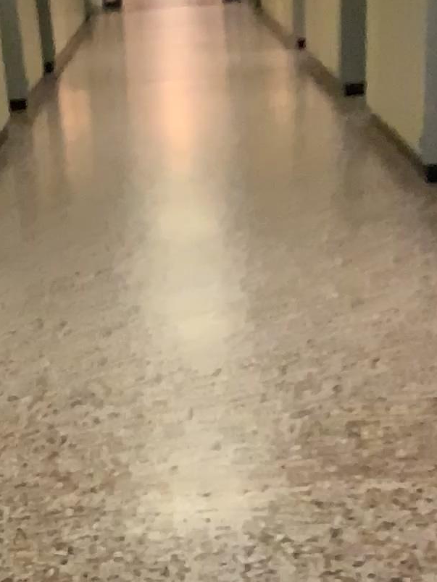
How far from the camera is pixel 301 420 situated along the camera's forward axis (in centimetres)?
352

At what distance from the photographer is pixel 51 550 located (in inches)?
111

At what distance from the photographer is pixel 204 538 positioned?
285cm

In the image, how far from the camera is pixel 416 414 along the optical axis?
3.51 meters

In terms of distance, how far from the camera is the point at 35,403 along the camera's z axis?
12.4ft
